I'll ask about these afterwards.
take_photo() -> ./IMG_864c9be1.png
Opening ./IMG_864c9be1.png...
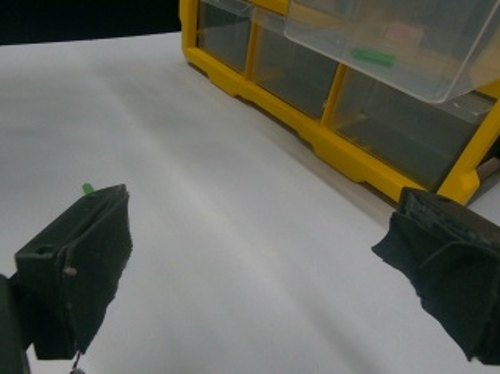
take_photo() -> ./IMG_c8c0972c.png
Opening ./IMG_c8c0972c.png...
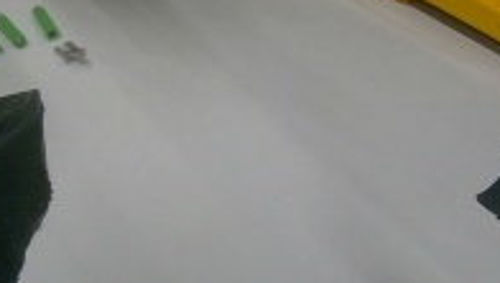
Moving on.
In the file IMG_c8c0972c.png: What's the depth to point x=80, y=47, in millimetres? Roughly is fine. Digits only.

264

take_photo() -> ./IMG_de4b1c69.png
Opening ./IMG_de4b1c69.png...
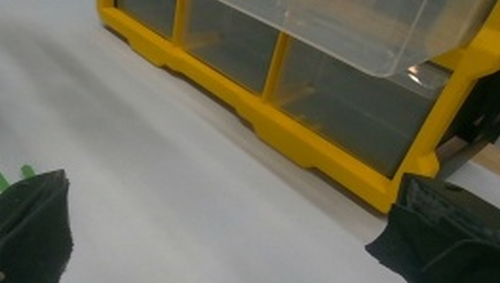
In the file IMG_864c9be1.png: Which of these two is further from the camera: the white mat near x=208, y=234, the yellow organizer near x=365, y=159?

yellow organizer

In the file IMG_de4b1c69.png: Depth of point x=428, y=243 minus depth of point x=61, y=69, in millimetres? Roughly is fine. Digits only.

-288

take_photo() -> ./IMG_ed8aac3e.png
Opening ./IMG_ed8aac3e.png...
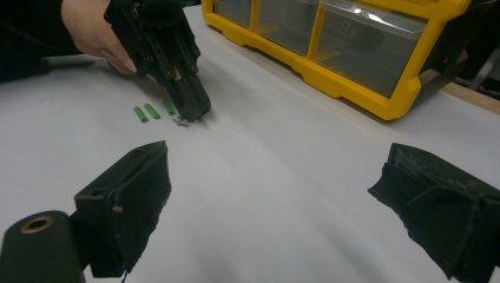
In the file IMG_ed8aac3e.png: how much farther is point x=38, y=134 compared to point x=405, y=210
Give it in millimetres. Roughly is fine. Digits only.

156

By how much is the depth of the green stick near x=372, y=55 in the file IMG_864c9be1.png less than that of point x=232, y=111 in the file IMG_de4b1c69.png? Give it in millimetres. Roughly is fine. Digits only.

182

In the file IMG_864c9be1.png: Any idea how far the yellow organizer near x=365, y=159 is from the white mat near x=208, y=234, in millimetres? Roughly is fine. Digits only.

153

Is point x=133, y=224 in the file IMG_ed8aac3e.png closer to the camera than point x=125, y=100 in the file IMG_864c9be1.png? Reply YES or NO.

YES

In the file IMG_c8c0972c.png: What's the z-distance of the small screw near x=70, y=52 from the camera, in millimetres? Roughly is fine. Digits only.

260

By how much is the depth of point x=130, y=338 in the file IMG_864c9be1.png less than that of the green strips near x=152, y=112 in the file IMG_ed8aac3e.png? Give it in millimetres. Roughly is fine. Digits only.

95

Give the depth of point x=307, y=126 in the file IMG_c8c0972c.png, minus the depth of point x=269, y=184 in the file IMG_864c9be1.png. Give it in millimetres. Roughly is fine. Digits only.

-56

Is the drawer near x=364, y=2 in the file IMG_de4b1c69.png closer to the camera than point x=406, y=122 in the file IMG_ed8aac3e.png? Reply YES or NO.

YES

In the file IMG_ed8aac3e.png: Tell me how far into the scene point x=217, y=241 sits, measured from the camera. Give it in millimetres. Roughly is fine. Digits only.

173

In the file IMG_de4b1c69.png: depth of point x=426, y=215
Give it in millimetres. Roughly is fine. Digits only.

89

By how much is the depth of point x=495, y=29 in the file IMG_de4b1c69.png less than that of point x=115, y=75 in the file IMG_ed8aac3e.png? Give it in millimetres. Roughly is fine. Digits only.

102

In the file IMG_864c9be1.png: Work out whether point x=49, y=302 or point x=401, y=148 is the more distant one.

point x=401, y=148

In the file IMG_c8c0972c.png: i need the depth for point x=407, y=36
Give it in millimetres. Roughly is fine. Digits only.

295

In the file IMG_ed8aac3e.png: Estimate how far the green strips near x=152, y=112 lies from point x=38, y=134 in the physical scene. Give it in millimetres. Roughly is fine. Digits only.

105

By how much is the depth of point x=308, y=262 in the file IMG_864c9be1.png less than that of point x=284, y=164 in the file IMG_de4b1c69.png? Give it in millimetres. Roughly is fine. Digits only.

91

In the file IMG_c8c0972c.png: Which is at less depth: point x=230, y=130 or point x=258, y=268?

point x=258, y=268

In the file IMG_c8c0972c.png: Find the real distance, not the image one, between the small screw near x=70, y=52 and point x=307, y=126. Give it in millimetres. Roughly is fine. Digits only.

119

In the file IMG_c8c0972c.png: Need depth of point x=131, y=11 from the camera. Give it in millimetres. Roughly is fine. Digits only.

288

